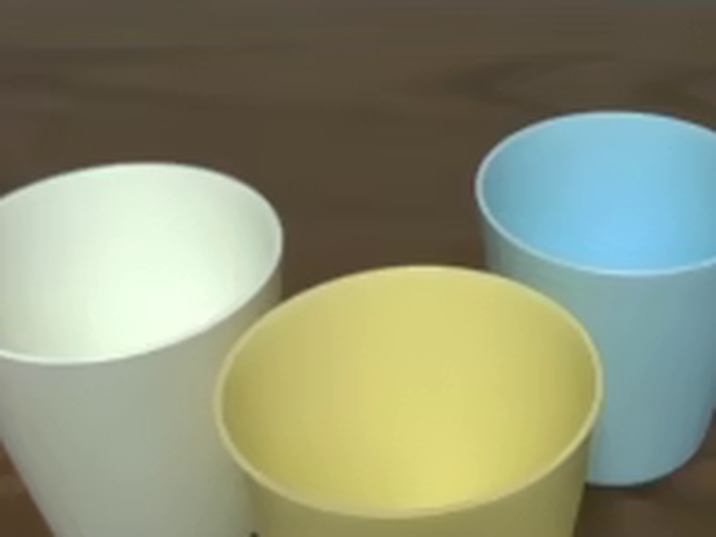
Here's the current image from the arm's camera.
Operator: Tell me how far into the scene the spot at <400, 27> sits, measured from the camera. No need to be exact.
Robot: 0.57 m.
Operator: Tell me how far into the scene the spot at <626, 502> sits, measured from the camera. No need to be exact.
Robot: 0.32 m.
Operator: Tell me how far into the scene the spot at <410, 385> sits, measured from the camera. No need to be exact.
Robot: 0.28 m.
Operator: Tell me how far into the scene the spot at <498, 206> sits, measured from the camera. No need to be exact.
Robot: 0.31 m.
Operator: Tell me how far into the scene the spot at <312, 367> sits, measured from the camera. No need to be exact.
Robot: 0.27 m.
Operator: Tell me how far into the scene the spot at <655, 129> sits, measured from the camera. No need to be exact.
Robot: 0.32 m.
